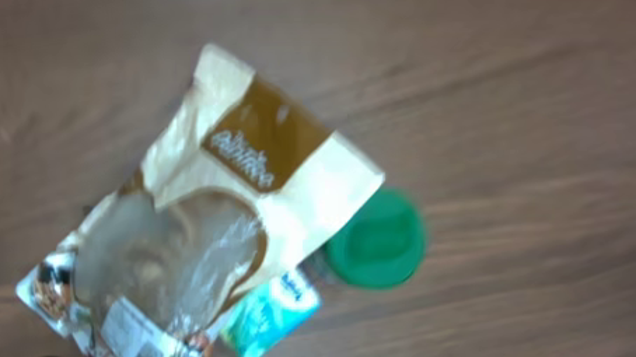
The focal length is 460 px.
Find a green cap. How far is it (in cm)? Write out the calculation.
Pixel: (374, 249)
Edge pixels: (346, 282), (416, 210)
Apparent span = √((416 - 346)² + (282 - 210)²) = 100 px
Physical span ≈ 6.4 cm
Depth = focal length × physical span / apparent span = 460 × 6.4 / 100 = 29.4 cm
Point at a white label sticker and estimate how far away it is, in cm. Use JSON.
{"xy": [143, 346], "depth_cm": 28.1}
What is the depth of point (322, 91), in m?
0.371
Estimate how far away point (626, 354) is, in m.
0.401
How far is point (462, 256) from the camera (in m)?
0.381
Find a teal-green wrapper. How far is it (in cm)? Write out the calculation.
Pixel: (280, 304)
Edge pixels: (230, 346), (306, 282)
Apparent span = √((306 - 230)² + (346 - 282)²) = 99 px
Physical span ≈ 7.1 cm
Depth = focal length × physical span / apparent span = 460 × 7.1 / 99 = 33.0 cm
